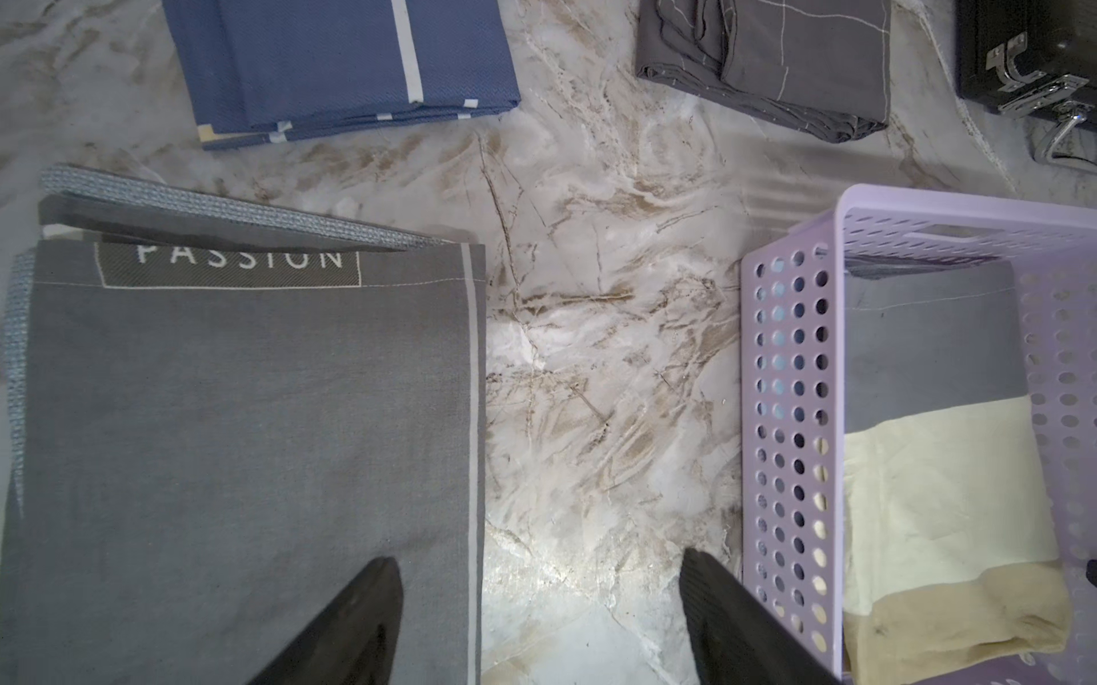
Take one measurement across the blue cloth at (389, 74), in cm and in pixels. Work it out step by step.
True span ≈ 17.7 cm
Edges: (184, 74), (513, 74)
Apparent span = 513 − 184 = 329 px
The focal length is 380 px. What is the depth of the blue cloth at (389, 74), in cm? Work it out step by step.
Distance from the camera = focal length × true span / apparent span = 380 × 17.7 / 329 = 20.4 cm
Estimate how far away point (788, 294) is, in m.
0.236
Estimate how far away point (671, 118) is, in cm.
27.1
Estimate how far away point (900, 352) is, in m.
0.261
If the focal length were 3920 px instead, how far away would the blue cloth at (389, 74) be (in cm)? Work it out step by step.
Distance from the camera = focal length × true span / apparent span = 3920 × 17.7 / 329 = 210.9 cm
